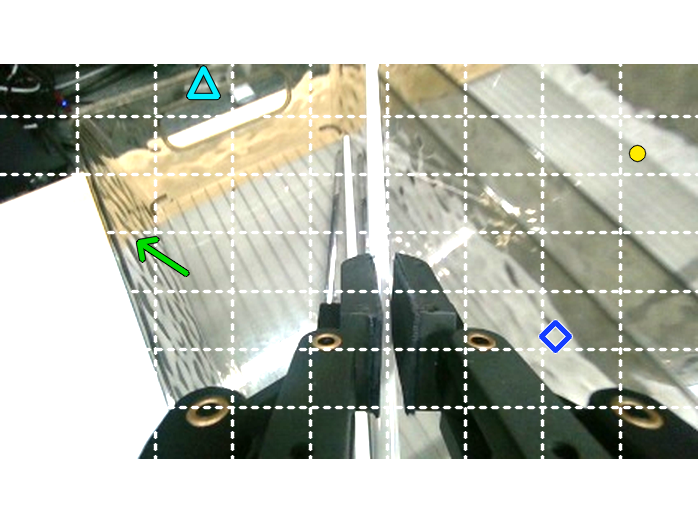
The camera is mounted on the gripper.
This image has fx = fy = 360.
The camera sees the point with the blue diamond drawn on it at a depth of 167 mm.
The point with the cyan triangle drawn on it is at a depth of 200 mm.
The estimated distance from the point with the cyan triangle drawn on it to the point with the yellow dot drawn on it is 308 mm.
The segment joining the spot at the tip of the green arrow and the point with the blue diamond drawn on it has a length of 211 mm.
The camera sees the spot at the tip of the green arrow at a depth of 183 mm.
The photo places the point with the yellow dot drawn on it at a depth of 267 mm.
